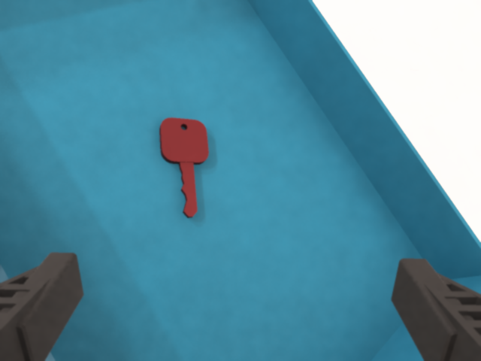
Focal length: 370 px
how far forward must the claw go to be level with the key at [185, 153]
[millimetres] 109 mm
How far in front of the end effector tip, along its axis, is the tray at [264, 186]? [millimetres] 119 mm
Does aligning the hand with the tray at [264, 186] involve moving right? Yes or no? yes
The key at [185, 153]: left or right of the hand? left
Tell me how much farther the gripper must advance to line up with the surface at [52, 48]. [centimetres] 13 cm
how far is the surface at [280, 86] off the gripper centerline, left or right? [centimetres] 3 cm to the right
